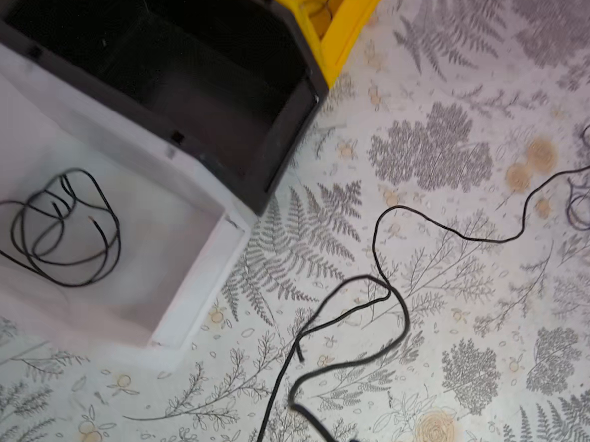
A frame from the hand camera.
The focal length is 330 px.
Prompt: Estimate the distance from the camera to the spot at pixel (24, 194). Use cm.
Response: Approximately 29.0 cm.

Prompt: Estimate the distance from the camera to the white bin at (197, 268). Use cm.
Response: Approximately 24.2 cm.

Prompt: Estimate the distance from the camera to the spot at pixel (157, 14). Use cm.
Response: Approximately 33.3 cm.

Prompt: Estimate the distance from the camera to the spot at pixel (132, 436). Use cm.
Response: Approximately 25.3 cm.

